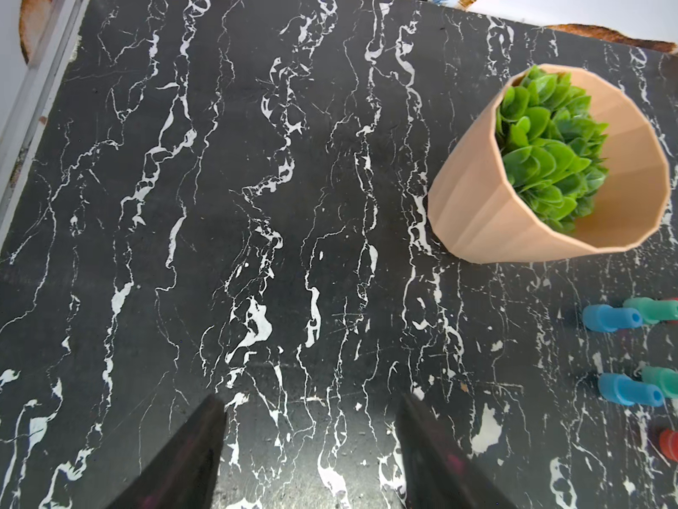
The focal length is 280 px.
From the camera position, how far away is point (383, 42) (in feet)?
1.158

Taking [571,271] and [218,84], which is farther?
[571,271]

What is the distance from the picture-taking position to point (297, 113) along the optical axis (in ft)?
1.011

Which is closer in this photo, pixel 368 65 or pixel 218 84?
pixel 218 84

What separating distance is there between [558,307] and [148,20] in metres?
0.535

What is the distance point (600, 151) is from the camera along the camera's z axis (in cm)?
23.1

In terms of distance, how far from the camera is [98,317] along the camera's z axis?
0.751ft

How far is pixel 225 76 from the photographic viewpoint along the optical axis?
300 millimetres

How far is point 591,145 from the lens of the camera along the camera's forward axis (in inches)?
8.40

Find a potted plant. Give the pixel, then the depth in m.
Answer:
(549, 171), 0.202 m

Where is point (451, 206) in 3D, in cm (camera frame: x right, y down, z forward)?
(9.6, -4.0, 25.7)

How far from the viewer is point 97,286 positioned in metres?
0.234

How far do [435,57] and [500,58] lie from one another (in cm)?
9.1

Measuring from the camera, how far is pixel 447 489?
64mm

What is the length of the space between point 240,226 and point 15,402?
22.1 cm

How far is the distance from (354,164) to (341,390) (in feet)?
0.695

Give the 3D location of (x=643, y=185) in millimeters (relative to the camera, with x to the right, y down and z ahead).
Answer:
(220, -47, 227)

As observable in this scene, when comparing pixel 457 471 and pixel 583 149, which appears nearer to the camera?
pixel 457 471
